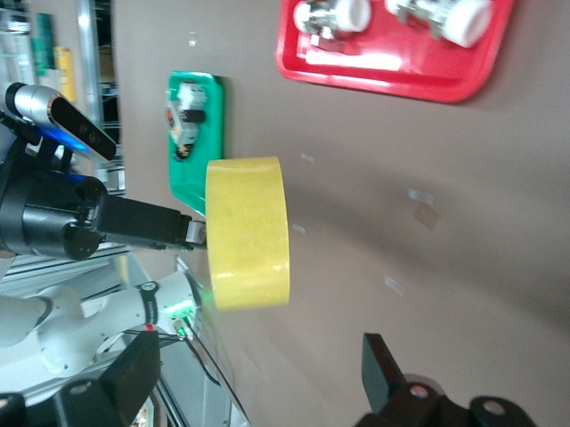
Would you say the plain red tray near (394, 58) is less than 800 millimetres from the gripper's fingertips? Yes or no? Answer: Yes
